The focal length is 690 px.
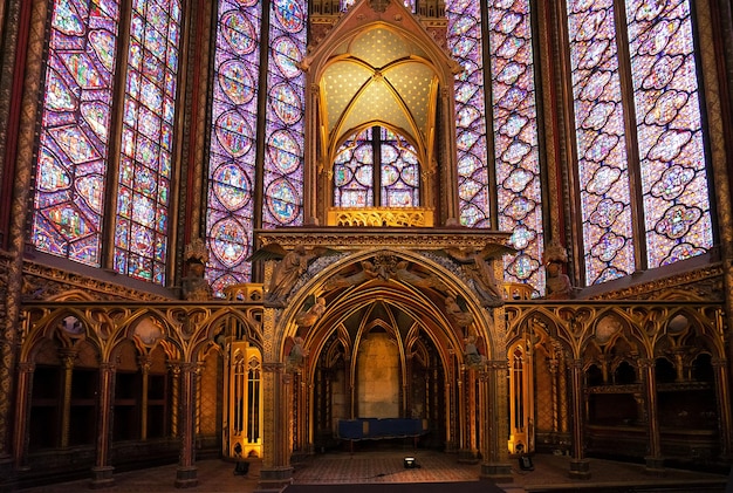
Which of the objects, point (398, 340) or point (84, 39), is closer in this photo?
point (84, 39)

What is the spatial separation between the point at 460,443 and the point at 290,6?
14.0 m

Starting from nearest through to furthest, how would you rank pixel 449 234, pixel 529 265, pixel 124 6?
1. pixel 449 234
2. pixel 124 6
3. pixel 529 265

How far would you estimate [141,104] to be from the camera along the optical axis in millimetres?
16344

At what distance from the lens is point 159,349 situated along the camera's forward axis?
1586cm

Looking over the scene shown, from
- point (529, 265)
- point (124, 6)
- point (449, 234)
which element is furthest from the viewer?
point (529, 265)

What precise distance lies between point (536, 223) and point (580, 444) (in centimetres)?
804

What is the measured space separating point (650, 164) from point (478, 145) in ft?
20.9

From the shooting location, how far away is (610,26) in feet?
57.2

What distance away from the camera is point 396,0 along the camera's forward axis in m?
14.5

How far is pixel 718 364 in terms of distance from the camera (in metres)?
12.3

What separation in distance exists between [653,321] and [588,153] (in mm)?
6559

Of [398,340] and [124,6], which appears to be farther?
[398,340]

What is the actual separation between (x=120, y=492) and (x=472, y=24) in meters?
17.0

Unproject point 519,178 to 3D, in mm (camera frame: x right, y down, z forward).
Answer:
(4422, -1965, 20016)

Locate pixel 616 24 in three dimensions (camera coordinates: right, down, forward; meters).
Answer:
(6.12, -5.44, 16.92)

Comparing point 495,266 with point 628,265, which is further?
point 628,265

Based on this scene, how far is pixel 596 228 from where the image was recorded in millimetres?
17547

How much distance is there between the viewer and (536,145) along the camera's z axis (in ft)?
64.9

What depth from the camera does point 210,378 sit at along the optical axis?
54.5 feet

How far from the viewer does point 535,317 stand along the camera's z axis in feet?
42.7

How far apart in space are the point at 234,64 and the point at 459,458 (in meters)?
12.3

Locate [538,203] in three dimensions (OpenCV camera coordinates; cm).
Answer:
(482, -122, 1945)
